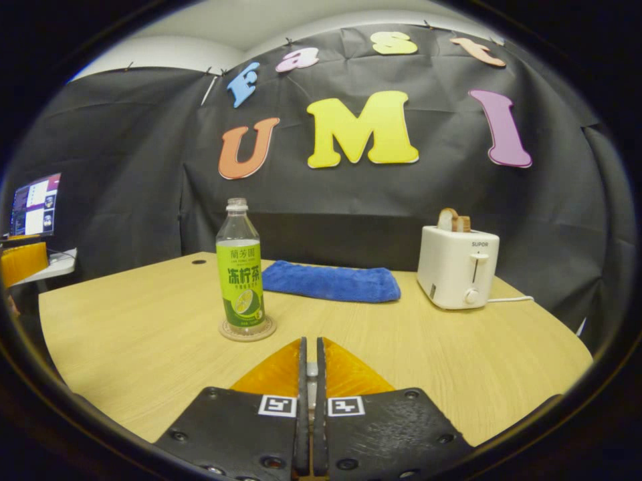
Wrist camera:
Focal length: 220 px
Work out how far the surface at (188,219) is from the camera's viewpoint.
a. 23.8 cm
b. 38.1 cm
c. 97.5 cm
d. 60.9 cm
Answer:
c
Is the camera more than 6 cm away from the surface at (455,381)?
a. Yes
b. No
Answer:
a
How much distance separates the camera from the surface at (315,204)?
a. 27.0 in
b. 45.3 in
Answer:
a
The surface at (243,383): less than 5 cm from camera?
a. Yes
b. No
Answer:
b
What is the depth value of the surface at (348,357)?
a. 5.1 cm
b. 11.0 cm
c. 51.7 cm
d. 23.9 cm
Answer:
b
